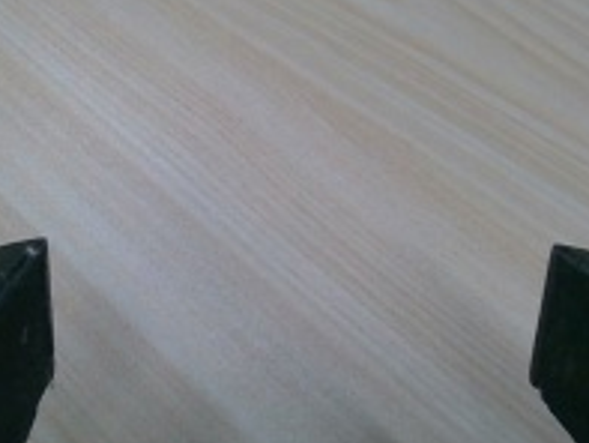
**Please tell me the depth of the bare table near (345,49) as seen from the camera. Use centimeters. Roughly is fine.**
19 centimeters

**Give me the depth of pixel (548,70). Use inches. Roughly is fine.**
8 inches

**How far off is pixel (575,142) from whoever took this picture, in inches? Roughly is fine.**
7 inches

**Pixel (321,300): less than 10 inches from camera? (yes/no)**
yes

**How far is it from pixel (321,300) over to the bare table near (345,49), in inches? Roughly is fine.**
3 inches

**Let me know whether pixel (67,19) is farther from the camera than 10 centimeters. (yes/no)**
yes

